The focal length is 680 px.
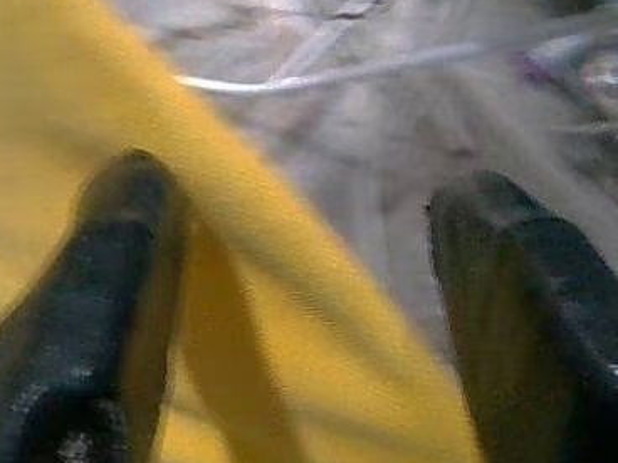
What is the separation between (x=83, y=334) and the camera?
6.0 cm

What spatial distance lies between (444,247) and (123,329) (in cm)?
5.2

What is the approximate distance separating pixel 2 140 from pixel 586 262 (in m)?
0.093

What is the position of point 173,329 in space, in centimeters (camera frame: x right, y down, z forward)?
(-1.6, 1.2, 8.1)

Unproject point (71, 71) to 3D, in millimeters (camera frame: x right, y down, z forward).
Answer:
(-37, -25, 102)

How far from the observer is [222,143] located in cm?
9.9

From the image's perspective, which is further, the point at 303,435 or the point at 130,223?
the point at 303,435

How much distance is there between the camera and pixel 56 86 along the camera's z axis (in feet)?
0.340

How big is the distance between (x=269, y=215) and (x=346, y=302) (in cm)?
1.7

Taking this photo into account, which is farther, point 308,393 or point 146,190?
point 308,393

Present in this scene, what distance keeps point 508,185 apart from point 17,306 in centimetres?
6.7

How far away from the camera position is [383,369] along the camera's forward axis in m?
0.095

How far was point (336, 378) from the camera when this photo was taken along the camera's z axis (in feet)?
0.333

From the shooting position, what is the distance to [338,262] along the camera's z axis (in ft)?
0.342

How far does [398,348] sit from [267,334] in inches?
0.88

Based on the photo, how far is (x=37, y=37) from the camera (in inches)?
4.04

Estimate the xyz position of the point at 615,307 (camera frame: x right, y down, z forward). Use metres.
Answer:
(0.029, 0.007, 0.068)

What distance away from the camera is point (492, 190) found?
0.094 m

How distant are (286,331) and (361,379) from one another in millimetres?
15

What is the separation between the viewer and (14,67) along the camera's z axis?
0.106m
